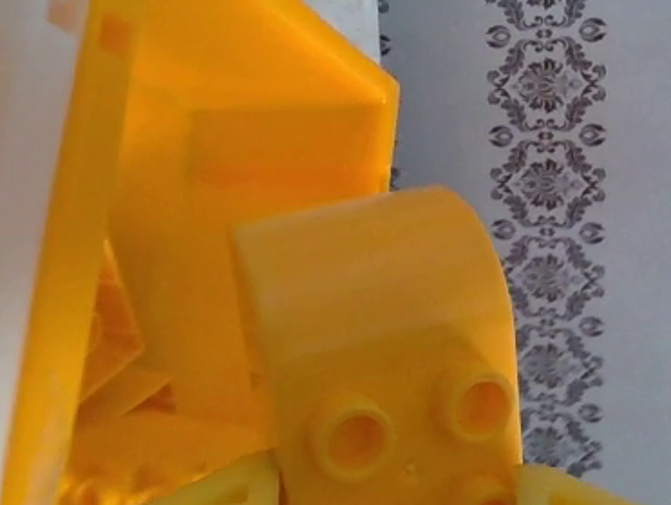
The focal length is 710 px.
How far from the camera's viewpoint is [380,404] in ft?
0.273

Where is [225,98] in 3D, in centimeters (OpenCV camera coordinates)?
(-3.6, -5.1, 23.9)

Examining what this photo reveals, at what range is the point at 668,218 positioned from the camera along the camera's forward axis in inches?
15.38

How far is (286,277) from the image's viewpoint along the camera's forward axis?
0.085 metres

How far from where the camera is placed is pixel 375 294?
0.276 ft

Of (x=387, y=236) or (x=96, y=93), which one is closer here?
(x=387, y=236)

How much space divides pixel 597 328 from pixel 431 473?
0.373m

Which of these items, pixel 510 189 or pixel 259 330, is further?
pixel 510 189

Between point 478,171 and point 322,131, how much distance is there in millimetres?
231

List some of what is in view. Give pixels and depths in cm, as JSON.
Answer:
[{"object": "orange bin", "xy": [217, 73], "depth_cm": 21.6}, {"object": "orange-yellow studded plastic brick", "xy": [391, 419], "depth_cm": 8.4}]

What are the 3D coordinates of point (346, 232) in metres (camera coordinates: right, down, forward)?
(0.002, -0.003, 0.090)

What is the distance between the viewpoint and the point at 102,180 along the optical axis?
13.0 cm

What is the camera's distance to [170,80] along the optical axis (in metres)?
0.230

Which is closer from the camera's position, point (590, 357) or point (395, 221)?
point (395, 221)

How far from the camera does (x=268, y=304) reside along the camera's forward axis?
8.3cm

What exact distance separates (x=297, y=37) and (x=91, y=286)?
0.291 feet

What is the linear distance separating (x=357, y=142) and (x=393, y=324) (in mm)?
148

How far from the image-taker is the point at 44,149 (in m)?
0.119
